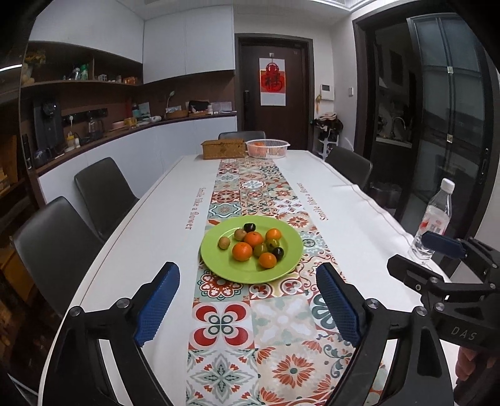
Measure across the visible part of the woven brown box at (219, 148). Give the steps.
True size ≈ 24.9 cm
Edges: (203, 150), (245, 147)
Apparent size = √((245 − 203)² + (150 − 147)²) = 42 px
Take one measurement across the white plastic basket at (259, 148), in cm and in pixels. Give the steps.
True size ≈ 23.3 cm
Edges: (247, 148), (287, 148)
Apparent size = 287 − 247 = 40 px
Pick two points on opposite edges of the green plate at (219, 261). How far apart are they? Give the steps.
True size ≈ 21.6 cm
Edges: (200, 246), (302, 252)
Apparent size = √((302 − 200)² + (252 − 246)²) = 102 px
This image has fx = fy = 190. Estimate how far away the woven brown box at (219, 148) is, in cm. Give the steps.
Distance = focal length × true size / apparent size = 190 × 24.9 / 42 = 112.6 cm
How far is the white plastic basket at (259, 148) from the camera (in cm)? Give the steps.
Distance = focal length × true size / apparent size = 190 × 23.3 / 40 = 110.7 cm
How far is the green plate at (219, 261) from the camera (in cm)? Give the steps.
Distance = focal length × true size / apparent size = 190 × 21.6 / 102 = 40.2 cm
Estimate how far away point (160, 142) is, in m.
1.876
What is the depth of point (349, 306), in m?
0.072
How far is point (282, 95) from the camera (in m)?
2.136
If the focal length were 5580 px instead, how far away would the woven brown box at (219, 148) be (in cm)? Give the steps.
Distance = focal length × true size / apparent size = 5580 × 24.9 / 42 = 3308.1 cm
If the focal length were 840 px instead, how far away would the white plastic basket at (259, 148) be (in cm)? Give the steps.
Distance = focal length × true size / apparent size = 840 × 23.3 / 40 = 489.3 cm
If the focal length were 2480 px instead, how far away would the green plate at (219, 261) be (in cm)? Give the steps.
Distance = focal length × true size / apparent size = 2480 × 21.6 / 102 = 525.2 cm
